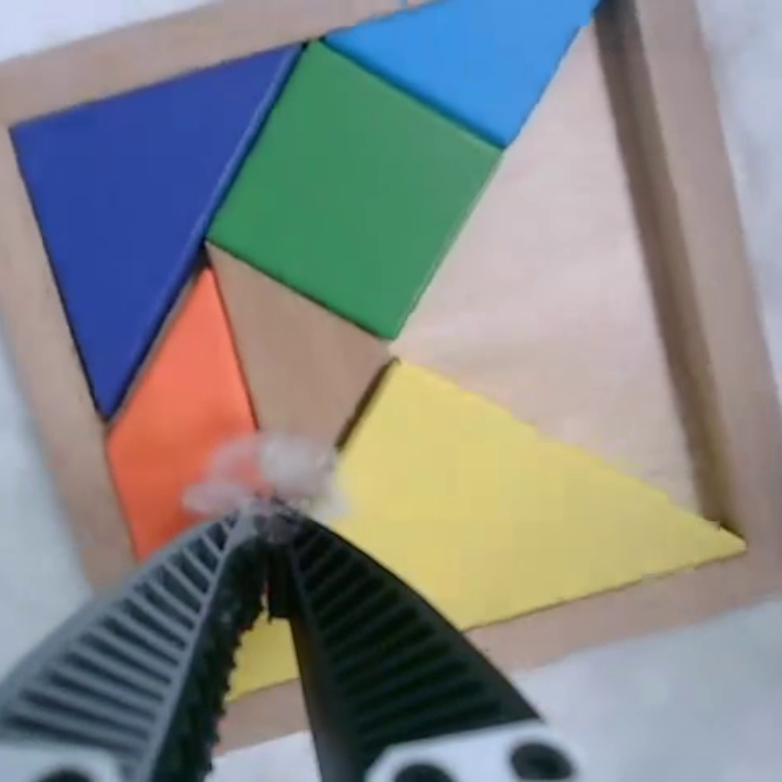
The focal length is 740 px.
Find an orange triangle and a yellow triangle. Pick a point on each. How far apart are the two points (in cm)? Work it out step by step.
Orange triangle: pixel (181, 416), depth ≈ 11.9 cm
Yellow triangle: pixel (499, 507), depth ≈ 12.0 cm
Difference in the image plane ≈ 5.3 cm
Depth difference = 12.0 - 11.9 = 0.1 cm
Total distance = sqrt(difference in the image plane^2 + depth difference^2) = sqrt(5.3^2 + 0.1^2) = 5.3 cm
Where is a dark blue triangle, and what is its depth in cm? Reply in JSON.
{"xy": [132, 196], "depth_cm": 11.4}
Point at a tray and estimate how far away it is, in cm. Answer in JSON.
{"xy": [702, 277], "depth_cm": 11.6}
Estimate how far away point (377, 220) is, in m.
0.113
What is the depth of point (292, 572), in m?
0.114
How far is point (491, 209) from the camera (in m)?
0.117
